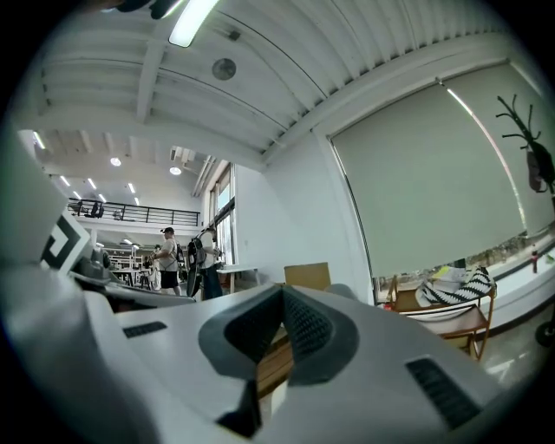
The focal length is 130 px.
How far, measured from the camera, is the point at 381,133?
109.5 centimetres

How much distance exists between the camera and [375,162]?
116.7 cm

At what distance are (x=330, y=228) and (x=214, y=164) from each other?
5573 millimetres

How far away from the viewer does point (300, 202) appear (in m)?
1.648

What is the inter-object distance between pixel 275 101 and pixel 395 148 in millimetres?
1514

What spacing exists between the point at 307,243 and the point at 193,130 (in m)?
2.105

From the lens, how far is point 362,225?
4.137 ft

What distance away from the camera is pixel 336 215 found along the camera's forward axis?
1289mm

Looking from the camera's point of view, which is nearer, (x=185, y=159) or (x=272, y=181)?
(x=272, y=181)

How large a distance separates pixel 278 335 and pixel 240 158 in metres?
2.488

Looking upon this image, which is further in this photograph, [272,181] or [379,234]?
[272,181]

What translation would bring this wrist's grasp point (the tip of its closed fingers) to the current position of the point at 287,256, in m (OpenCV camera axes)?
(0.079, 0.384, 1.617)

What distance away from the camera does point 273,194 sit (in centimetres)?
205.0

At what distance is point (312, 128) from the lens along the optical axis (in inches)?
62.40

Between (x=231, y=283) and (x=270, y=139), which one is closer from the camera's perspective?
(x=231, y=283)

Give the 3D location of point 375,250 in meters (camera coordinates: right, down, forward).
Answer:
(0.933, 0.267, 1.146)

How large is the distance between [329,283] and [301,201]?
1008 millimetres

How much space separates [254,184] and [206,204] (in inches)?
179.99

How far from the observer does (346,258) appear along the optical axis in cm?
117.0

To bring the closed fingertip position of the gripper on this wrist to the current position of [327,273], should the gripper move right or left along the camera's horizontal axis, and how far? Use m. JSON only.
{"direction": "right", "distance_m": 0.476}

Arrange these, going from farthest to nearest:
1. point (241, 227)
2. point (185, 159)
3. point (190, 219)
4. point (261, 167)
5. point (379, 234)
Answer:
1. point (190, 219)
2. point (185, 159)
3. point (241, 227)
4. point (261, 167)
5. point (379, 234)

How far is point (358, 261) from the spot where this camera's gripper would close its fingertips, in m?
1.234

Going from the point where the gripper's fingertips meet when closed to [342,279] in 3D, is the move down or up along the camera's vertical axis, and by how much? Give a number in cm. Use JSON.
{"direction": "down", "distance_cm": 49.7}

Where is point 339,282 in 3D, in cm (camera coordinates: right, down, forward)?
(57.1, 58.5, 118.5)

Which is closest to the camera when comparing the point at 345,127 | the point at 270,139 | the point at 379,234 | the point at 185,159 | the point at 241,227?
the point at 379,234

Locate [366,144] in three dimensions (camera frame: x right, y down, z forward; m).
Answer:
(0.973, -0.918, 1.229)

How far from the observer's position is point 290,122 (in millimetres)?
1667
